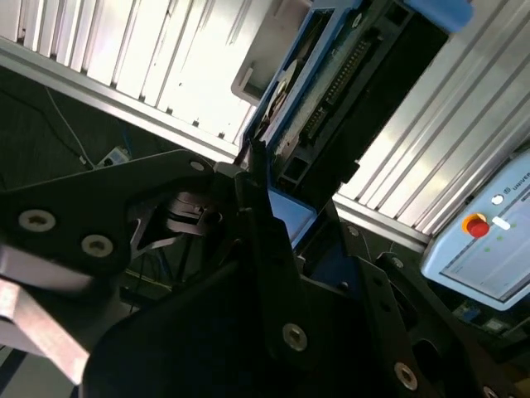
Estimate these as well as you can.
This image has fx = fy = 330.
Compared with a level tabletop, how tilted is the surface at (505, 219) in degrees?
Approx. 6°
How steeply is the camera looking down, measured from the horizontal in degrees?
Approx. 60°
